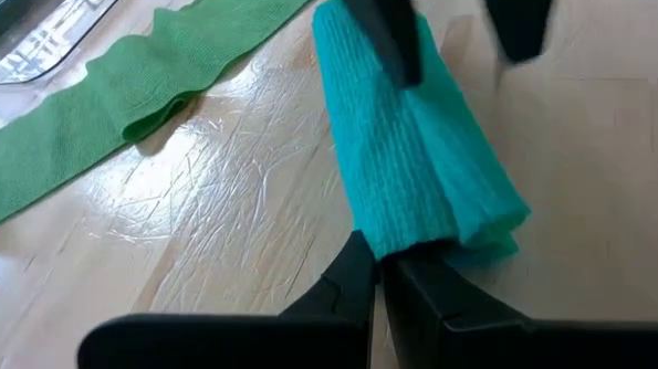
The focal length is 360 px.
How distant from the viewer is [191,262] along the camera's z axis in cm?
14.5

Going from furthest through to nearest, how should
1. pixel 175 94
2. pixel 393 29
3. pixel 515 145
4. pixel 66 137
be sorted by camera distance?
pixel 66 137 > pixel 175 94 > pixel 515 145 > pixel 393 29

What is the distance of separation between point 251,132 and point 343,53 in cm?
6.9

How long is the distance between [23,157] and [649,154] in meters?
0.315

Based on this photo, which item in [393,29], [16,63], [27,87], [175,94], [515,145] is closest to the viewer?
[393,29]

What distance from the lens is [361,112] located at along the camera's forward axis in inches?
4.41

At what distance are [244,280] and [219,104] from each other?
102 millimetres

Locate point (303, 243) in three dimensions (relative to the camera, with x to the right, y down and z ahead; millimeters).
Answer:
(-9, 22, 133)

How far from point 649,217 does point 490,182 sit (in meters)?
0.054

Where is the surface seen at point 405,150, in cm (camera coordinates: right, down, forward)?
(2.2, -1.0, 10.1)

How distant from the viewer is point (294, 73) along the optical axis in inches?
7.32

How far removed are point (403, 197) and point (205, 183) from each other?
10.4 centimetres

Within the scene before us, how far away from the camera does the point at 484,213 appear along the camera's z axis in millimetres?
86

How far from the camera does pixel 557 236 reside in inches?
4.16

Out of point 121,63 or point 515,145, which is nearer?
point 515,145

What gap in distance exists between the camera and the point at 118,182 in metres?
0.186

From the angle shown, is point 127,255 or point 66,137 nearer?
point 127,255

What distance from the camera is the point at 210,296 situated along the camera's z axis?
5.27 inches

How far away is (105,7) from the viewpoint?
31.8cm

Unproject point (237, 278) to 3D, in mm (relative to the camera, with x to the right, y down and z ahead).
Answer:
(-34, 35, 134)

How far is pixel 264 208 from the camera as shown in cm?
14.7

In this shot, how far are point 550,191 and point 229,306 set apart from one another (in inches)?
4.58
